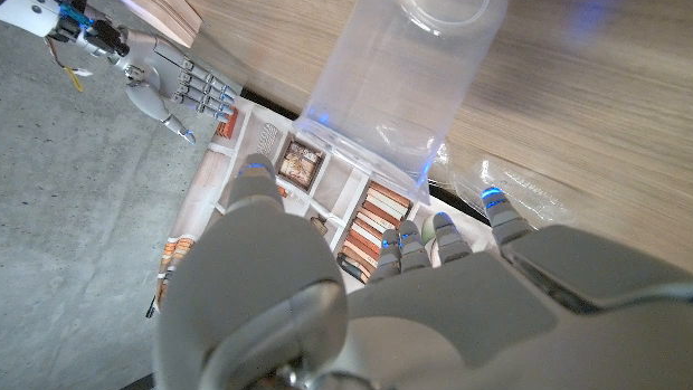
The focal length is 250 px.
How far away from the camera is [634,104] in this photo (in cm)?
13.3

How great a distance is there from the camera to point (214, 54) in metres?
0.679

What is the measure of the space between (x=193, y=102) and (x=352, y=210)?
0.456 meters

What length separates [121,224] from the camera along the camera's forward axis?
937 millimetres

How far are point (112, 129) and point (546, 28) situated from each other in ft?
3.559

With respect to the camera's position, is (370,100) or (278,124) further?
(278,124)

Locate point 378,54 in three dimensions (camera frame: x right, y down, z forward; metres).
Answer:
(0.015, -0.062, 0.123)

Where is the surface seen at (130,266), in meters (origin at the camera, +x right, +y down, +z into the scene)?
(-0.907, 0.278, 1.032)

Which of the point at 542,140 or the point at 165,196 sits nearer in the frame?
the point at 542,140

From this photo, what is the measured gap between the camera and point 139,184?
93.4cm

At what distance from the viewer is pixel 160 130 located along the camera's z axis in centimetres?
91.9

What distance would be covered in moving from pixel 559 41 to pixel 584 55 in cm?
1.3

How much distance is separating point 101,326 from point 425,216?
1.390m

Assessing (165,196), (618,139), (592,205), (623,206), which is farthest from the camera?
(165,196)

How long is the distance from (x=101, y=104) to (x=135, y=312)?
2.910ft

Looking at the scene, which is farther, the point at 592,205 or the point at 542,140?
the point at 592,205

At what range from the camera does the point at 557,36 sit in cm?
12.4

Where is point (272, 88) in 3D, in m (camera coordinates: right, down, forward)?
(-0.200, -0.261, 0.681)

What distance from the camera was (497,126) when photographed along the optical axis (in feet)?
0.754

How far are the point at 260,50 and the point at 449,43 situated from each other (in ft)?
1.249

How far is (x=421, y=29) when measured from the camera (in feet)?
0.406

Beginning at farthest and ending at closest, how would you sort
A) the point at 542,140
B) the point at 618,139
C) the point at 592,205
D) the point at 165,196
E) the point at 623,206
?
1. the point at 165,196
2. the point at 592,205
3. the point at 623,206
4. the point at 542,140
5. the point at 618,139

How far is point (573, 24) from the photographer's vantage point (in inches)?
4.51
